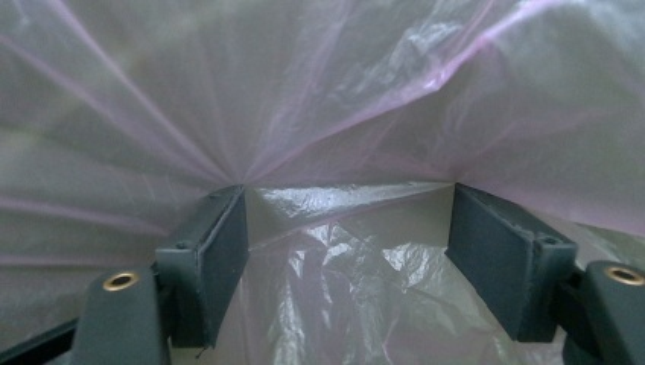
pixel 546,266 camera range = 69 millimetres
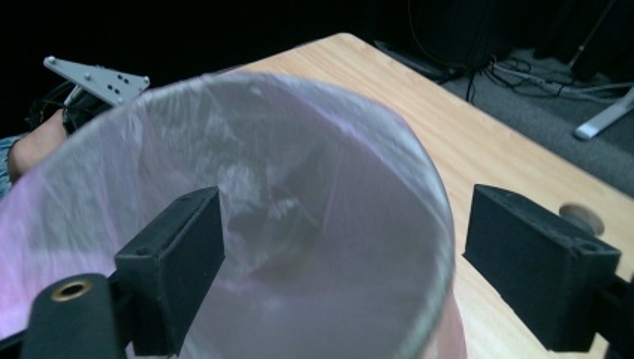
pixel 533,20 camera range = 1871 millimetres
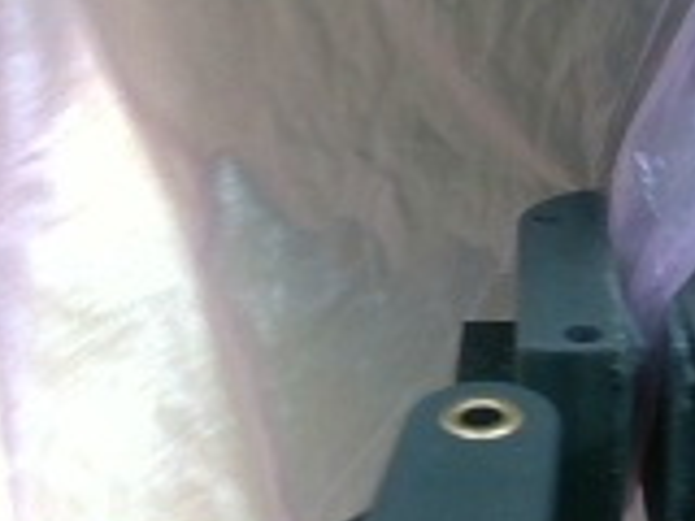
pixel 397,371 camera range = 167 millimetres
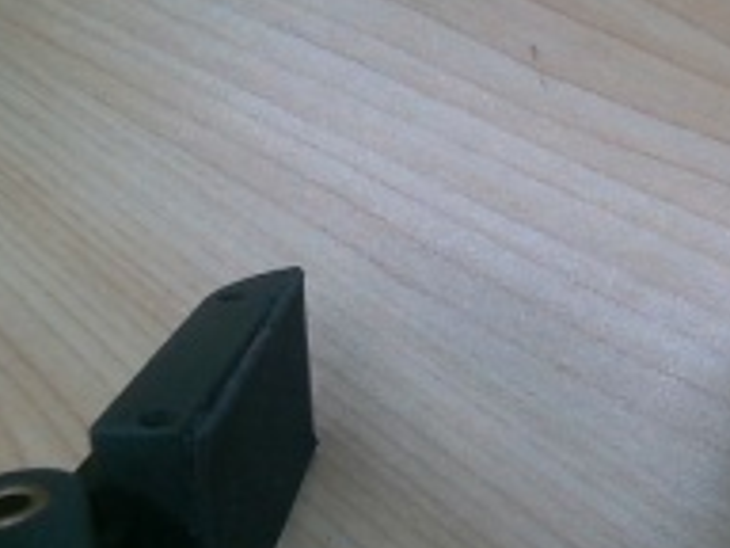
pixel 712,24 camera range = 135 millimetres
